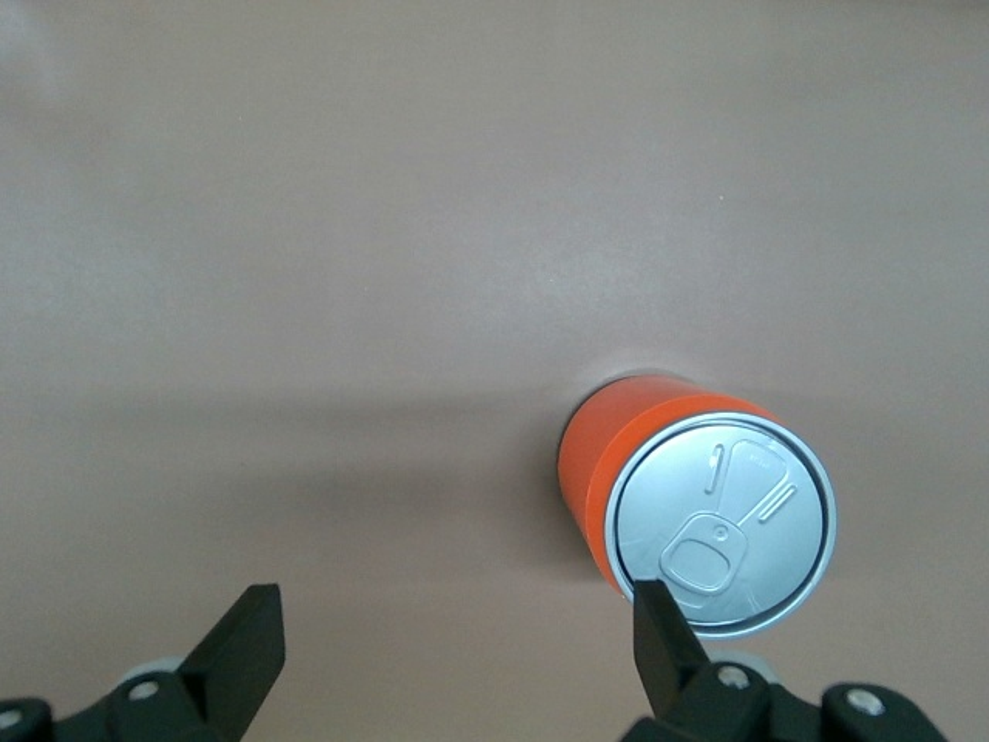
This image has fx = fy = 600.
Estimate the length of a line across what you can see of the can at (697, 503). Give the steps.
Physical size: about 24.2 cm
Opposite edges: (564, 434), (824, 570)
Size in the image = sqrt((824 - 564)^2 + (570 - 434)^2) = 293 px
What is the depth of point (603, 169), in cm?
59.4
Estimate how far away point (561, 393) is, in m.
0.613
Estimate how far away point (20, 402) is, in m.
0.604
